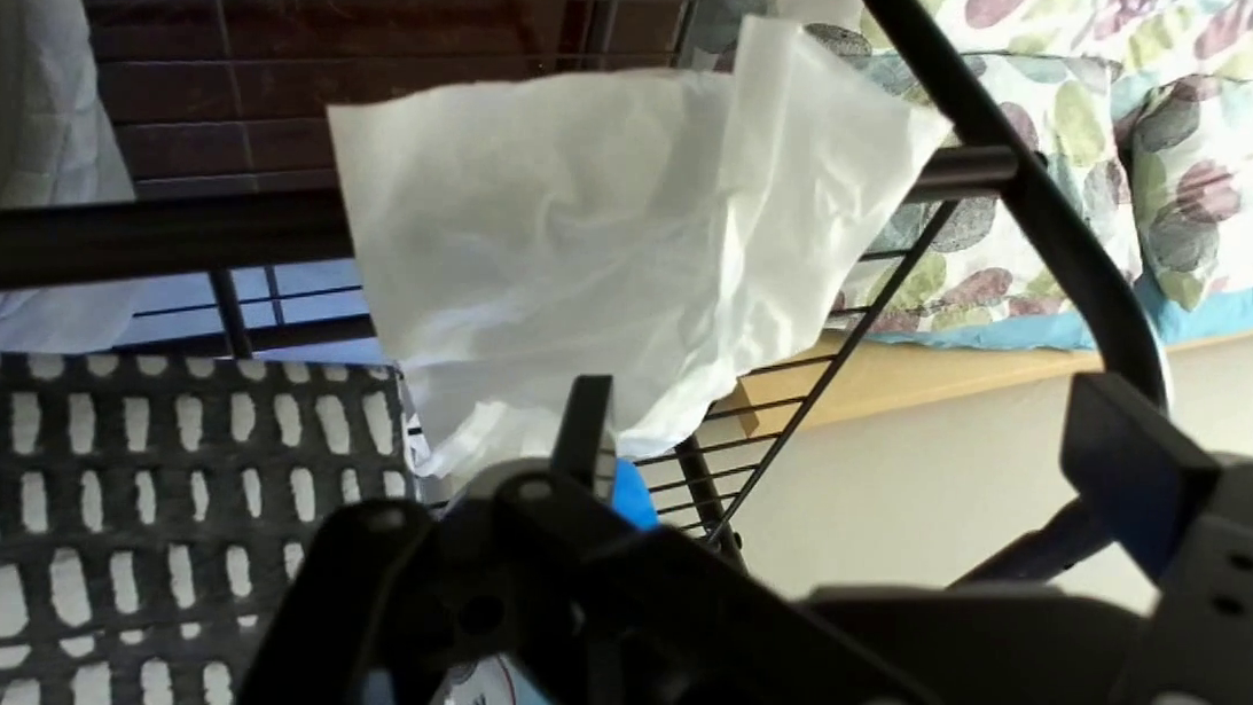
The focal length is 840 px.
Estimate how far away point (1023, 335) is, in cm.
142.9
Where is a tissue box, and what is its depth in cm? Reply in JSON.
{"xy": [155, 523], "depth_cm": 15.7}
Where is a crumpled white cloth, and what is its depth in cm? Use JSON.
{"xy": [589, 211], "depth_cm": 16.8}
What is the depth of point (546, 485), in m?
0.115
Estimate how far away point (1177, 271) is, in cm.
158.5
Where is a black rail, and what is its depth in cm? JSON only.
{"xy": [155, 237], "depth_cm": 15.0}
